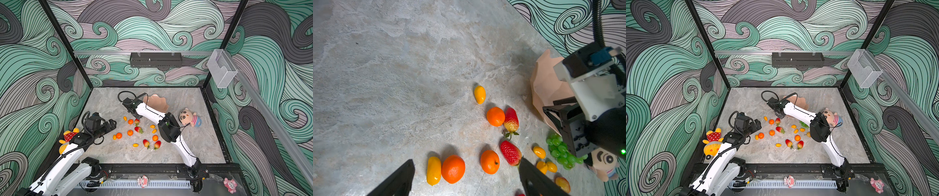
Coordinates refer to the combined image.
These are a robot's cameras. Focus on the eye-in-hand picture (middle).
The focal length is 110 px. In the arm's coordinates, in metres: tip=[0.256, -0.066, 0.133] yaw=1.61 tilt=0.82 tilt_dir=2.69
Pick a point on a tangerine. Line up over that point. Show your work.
Tangerine: at (453, 169)
Where the gripper would land: (436, 144)
Error right in the picture ≈ 0.026 m
Error up in the picture ≈ -0.037 m
Picture right, in the arm's axes = (cos(yaw), sin(yaw)) = (cos(1.61), sin(1.61)) = (-0.039, 0.999)
Picture up, in the arm's axes = (-sin(yaw), cos(yaw)) = (-0.999, -0.039)
Move = error right × picture right + error up × picture up = 0.026 × (-0.039, 0.999) + (-0.037) × (-0.999, -0.039) = (0.036, 0.027) m
New position = tip + move = (0.256, -0.066) + (0.036, 0.027) = (0.292, -0.039) m
Distance to move = √(0.036² + 0.027²) = 0.045 m
Lined up to begin with (within 0.02 m)? 0.045 ≥ 0.02, so no
